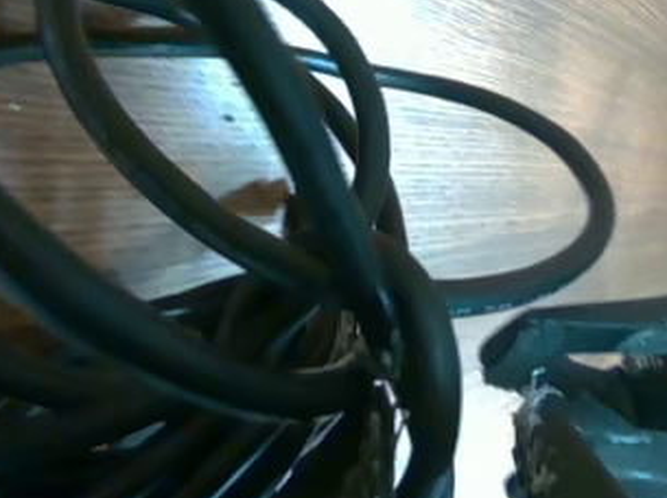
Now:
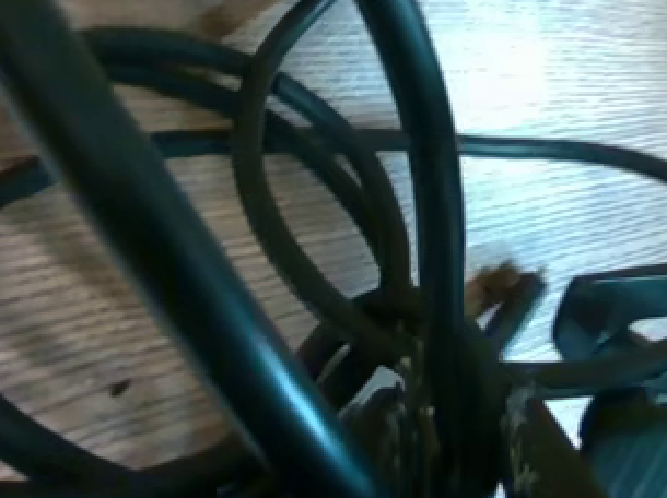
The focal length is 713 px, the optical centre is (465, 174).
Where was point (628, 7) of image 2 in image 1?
[485, 15]
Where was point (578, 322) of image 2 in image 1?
moved
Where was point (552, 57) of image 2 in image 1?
[417, 42]
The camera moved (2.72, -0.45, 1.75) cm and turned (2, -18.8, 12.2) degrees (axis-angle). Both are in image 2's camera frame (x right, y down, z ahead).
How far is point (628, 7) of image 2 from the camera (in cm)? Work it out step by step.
Match in image 1: (485, 15)
Lens distortion: small
With the camera's turn undone = (485, 15) rotated by (-2, 18.8, -12.2) degrees = (693, 6)
Parallax in x = 693 - 628 = 65 px
Pixels from centre = 693 - 465 = 228 px
Depth = (focal length × move right - pixels from centre × move ahead) / parallax = (713 × 2.72 - 228 × 1.75) / 65 = (1939.36 - 399) / 65 = 1540.36 / 65 = 23.7 cm
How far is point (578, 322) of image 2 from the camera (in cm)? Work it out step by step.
Match in image 1: it moved, so can't triangulate
Depth ≈ 14.0 cm
